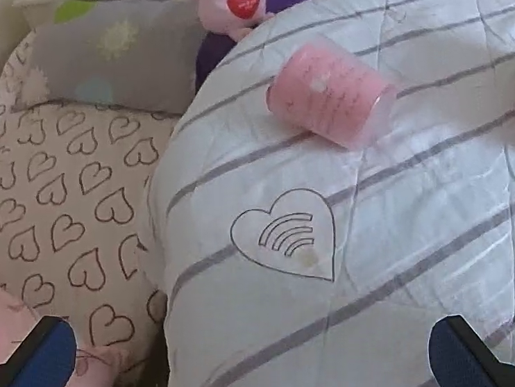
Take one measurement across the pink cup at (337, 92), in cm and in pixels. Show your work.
Real span ≈ 5.9 cm
Opposite edges: (312, 134), (359, 59)
Span in the image = √((359 - 312)² + (134 - 59)²) = 89 px
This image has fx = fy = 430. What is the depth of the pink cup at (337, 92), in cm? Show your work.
Distance = focal length × real span / span in the image = 430 × 5.9 / 89 = 28.5 cm
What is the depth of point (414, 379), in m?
0.191
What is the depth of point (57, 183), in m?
0.906
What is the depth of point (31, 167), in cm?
95.4
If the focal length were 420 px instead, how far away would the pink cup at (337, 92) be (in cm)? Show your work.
Distance = focal length × real span / span in the image = 420 × 5.9 / 89 = 27.8 cm
